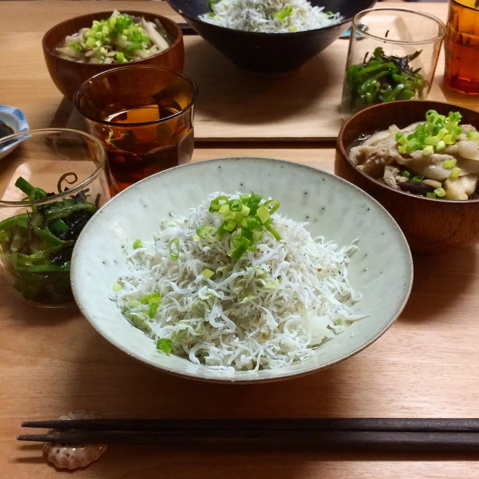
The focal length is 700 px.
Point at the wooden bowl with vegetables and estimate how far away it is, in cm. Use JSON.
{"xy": [109, 45], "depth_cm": 57.7}
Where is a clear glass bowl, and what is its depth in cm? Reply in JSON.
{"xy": [390, 57], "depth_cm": 58.7}
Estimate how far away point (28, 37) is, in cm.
73.6
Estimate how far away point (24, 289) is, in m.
0.446
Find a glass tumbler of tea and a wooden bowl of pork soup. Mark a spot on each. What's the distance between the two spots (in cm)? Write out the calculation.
Glass tumbler of tea: pixel (139, 120), depth ≈ 53.9 cm
Wooden bowl of pork soup: pixel (85, 71), depth ≈ 54.8 cm
Difference in the image plane ≈ 6.0 cm
Depth difference = 54.8 - 53.9 = 0.9 cm
Straight-line distance = sqrt(difference in the image plane^2 + depth difference^2) = sqrt(6.0^2 + 0.9^2) = 6.1 cm
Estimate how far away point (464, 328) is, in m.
0.439
